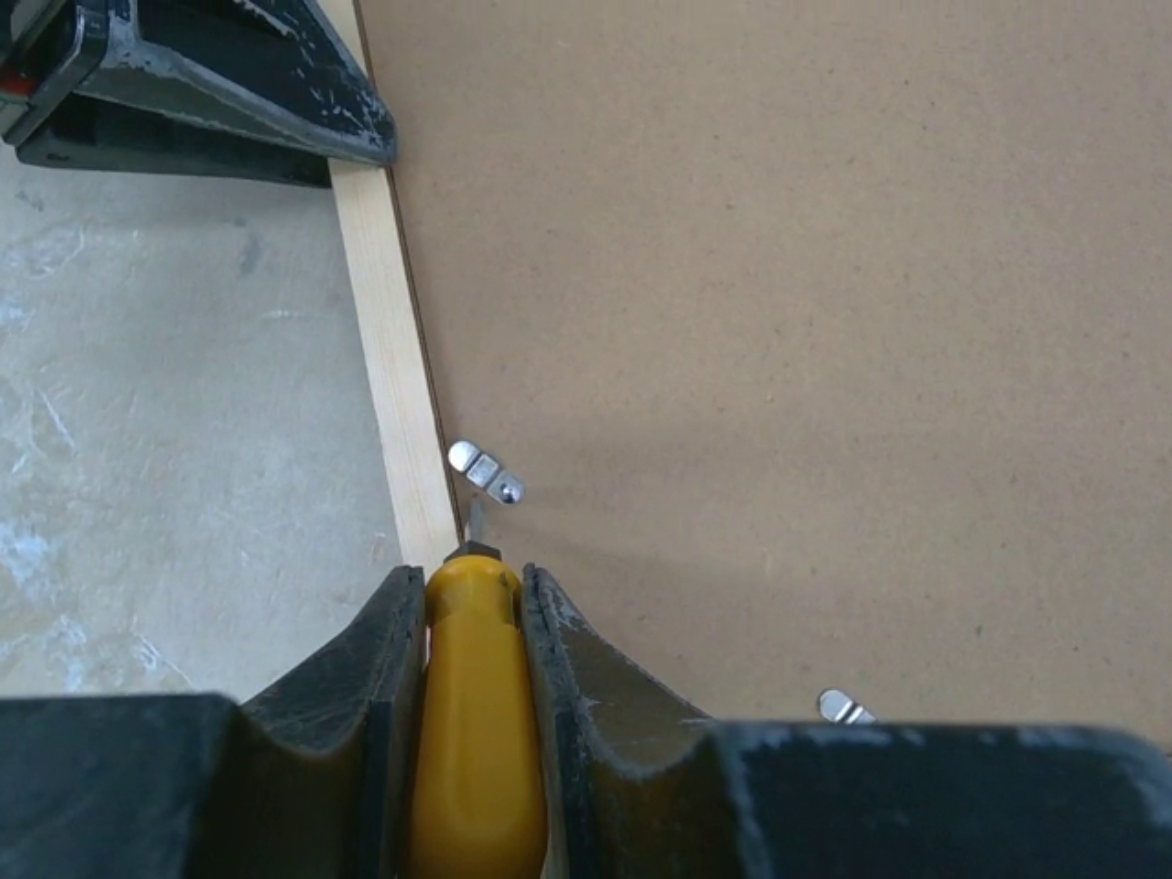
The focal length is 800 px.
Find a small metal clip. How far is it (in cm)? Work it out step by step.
Pixel: (469, 458)
Edges: (450, 446), (521, 498)
Size in the image = sqrt((521 - 450)**2 + (498 - 446)**2) = 88 px
Real size ~ 2.3 cm
Depth = focal length * real size / size in the image = 800 * 2.3 / 88 = 20.9 cm
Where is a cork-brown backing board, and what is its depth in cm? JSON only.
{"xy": [824, 238], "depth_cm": 20.8}
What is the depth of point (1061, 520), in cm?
19.8
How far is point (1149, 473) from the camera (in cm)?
19.8
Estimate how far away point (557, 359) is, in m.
0.212
